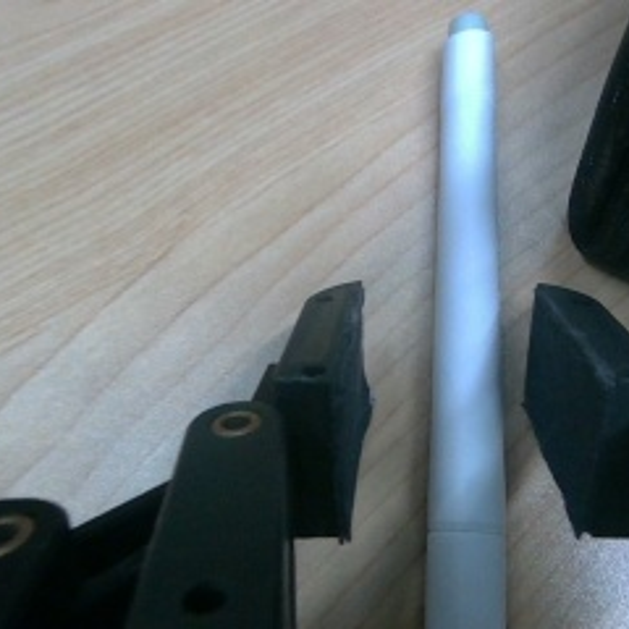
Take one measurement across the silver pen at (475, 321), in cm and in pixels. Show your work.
Actual size: about 1.2 cm
Endpoints: (436, 321), (499, 321)
Apparent size = 499 - 436 = 63 px
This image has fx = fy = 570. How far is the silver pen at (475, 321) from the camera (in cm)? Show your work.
Depth = focal length * actual size / apparent size = 570 * 1.2 / 63 = 10.9 cm
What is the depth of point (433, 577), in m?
0.093
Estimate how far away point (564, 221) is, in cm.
12.7
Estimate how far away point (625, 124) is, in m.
0.090
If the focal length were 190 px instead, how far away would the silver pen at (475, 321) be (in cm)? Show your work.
Depth = focal length * actual size / apparent size = 190 * 1.2 / 63 = 3.6 cm
